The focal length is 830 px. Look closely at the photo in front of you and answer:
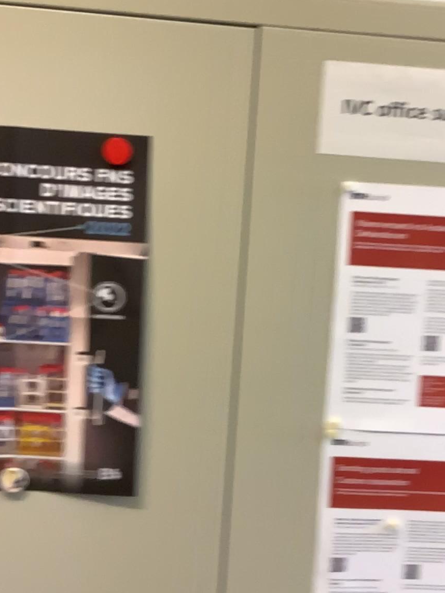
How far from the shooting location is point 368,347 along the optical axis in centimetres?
99

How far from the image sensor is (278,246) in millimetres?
971

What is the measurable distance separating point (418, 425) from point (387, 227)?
243mm

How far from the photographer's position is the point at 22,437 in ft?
3.22

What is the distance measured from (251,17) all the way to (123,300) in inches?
13.9

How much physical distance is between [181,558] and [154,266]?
0.35 metres

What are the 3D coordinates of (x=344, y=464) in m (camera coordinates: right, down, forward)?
(0.15, 0.20, 1.00)

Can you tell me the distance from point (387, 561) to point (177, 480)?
280mm

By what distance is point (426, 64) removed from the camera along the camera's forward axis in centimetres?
96

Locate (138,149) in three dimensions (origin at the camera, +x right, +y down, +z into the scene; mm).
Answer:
(-94, -166, 947)

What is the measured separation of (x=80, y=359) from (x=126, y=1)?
0.41 metres

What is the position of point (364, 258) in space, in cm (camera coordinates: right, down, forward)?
(17, -4, 97)

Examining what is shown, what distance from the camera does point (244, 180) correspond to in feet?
3.15

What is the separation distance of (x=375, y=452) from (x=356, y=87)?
43cm

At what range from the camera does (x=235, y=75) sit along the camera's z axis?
95 cm

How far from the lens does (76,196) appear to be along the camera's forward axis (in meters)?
0.95

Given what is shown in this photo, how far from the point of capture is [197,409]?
38.9 inches

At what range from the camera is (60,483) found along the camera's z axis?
984 millimetres
